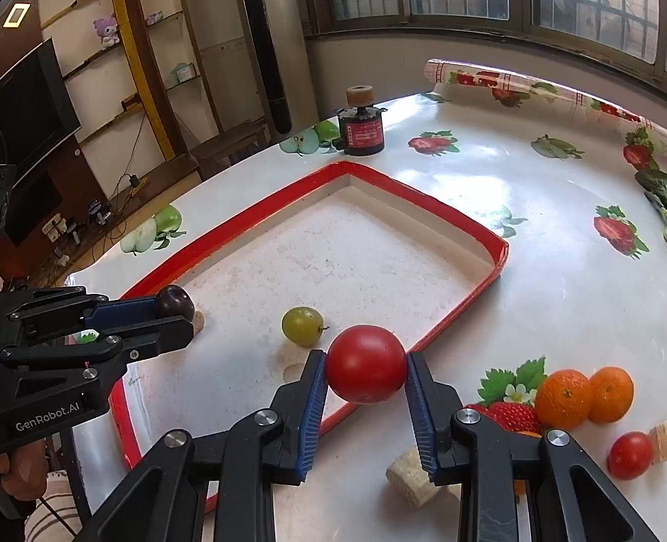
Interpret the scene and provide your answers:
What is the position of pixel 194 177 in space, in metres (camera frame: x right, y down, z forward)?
(-0.815, -0.541, 1.600)

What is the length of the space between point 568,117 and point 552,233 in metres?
0.324

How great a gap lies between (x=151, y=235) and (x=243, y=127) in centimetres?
144.9

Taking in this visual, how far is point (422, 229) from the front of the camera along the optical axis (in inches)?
10.35

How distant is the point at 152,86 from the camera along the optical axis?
4.553 ft

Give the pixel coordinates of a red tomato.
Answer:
[366, 363]

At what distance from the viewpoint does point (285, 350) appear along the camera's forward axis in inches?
8.11

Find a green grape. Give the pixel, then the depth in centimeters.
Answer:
(302,327), 19.2 centimeters

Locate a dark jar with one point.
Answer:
[364, 129]

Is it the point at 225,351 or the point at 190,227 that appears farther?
the point at 190,227

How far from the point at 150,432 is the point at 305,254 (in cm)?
19.7

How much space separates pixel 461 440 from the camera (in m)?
0.069

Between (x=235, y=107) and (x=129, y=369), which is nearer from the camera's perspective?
(x=129, y=369)

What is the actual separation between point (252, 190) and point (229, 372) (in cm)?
23.9

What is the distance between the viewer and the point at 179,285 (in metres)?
0.270

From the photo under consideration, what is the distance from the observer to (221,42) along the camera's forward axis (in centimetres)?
154.3

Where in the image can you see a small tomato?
[631,455]

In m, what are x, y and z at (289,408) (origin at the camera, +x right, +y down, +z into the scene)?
(-0.014, 0.041, 0.084)

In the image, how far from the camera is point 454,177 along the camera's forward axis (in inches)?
12.47

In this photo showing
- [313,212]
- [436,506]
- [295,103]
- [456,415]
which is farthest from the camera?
[295,103]

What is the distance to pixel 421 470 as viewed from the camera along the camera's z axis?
0.118m
